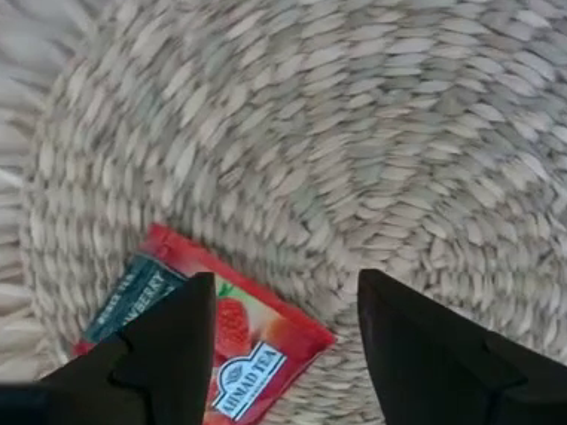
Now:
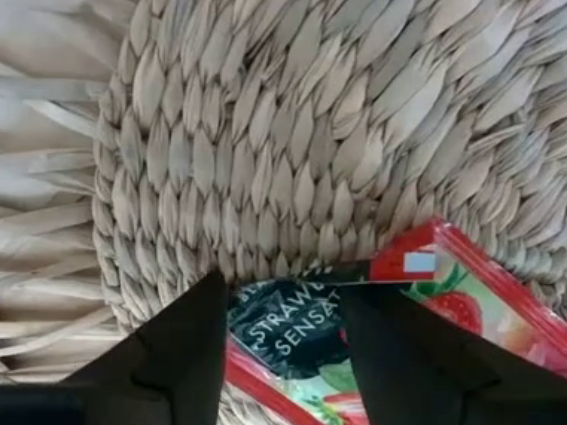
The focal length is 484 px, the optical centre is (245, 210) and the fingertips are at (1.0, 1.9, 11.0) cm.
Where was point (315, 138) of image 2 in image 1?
[136, 182]
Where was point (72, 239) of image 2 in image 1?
[7, 253]
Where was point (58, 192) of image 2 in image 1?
[0, 221]
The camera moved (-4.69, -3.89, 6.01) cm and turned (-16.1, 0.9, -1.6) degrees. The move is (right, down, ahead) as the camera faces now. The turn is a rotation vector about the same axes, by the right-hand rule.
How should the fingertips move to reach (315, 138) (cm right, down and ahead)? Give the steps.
Same point in image 1: (136, 182)
Lens distortion: small
Without the rotation = (136, 182) rotated by (16.1, -0.9, 1.6) degrees = (124, 36)
Disparity in x = 124 - 315 = -191 px
Pixels from centre = 124 - 245 = -121 px
Depth = (focal length × move right - pixels from centre × move ahead) / disparity = (484 × (-4.69) - (-121) × 6.01) / (-191) = (-2269.96 - (-727.21)) / (-191) = -1542.75 / (-191) = 8.1 cm
Right of the camera = (x - centre x) × depth / focal length = (315 - 245) × 8.1 / 484 = 1.2 cm
Down from the camera = (y - centre y) × depth / focal length = (138 - 210) × 8.1 / 484 = -1.2 cm
From the fingertips = (right, down, depth) - fingertips = (1.2, -1.2, 8.1) - (1.0, 1.9, 11.0) = (0.2, -3.1, -2.9) cm
Would closing now pinch that exact spot? no
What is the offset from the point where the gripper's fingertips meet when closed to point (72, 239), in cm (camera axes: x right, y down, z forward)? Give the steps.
Same point in image 1: (7, 253)
Lens distortion: small
Without the rotation = (7, 253) rotated by (16.1, -0.9, 1.6) degrees = (-6, 108)
Disparity in y = 108 - 239 = -131 px
Pixels from centre = 108 - 210 = -102 px
Depth = (focal length × move down - pixels from centre × move ahead) / disparity = (484 × (-3.89) - (-102) × 6.01) / (-131) = (-1882.76 - (-613.02)) / (-131) = -1269.74 / (-131) = 9.7 cm
Right of the camera = (x - centre x) × depth / focal length = (72 - 245) × 9.7 / 484 = -3.5 cm
Down from the camera = (y - centre y) × depth / focal length = (239 - 210) × 9.7 / 484 = 0.6 cm
From the fingertips = (right, down, depth) - fingertips = (-3.5, 0.6, 9.7) - (1.0, 1.9, 11.0) = (-4.5, -1.3, -1.3) cm
Would closing now pinch that exact spot? maybe
